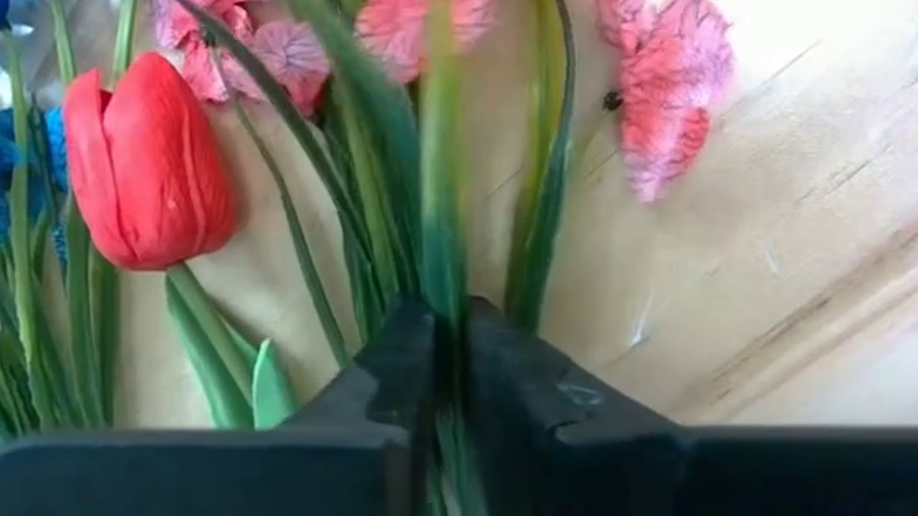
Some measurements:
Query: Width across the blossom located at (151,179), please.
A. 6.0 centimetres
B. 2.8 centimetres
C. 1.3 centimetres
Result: B
